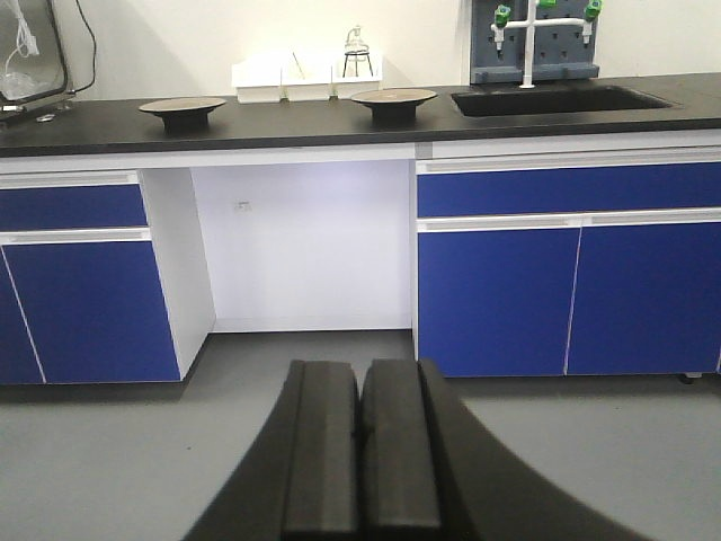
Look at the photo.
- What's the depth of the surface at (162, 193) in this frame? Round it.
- Roughly 5 feet
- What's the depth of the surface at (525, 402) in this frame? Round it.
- Roughly 5 feet
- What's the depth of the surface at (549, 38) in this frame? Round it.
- Roughly 6 feet
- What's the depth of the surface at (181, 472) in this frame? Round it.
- Roughly 5 feet
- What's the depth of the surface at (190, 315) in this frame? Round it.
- Roughly 6 feet
